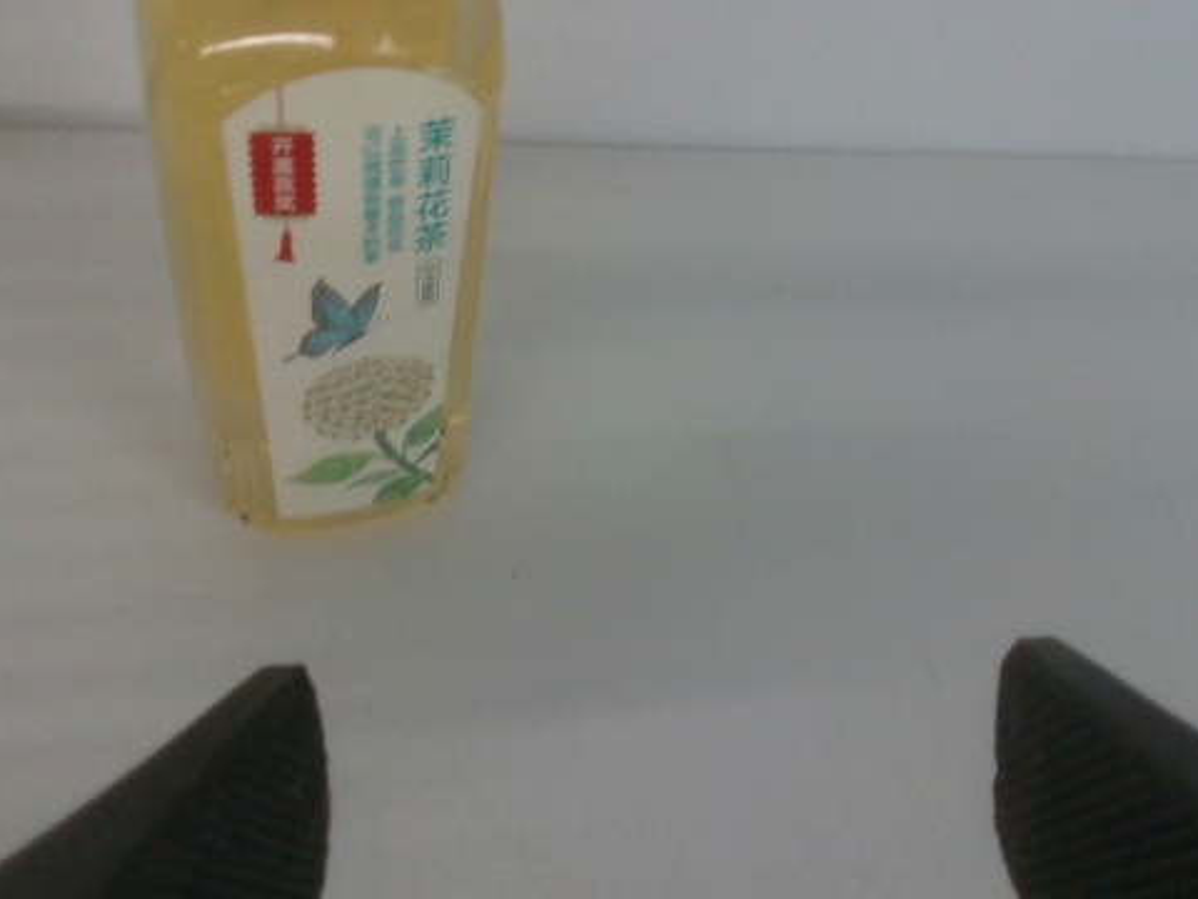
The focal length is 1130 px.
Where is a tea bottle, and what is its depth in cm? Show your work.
Position in the image: (345, 275)
Opposite edges: (175, 265), (480, 265)
Size in the image = 480 - 175 = 305 px
Actual size ≈ 6.0 cm
Depth = focal length × actual size / size in the image = 1130 × 6.0 / 305 = 22.2 cm
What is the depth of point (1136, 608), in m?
0.33
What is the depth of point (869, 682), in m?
0.29
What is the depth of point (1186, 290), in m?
0.44
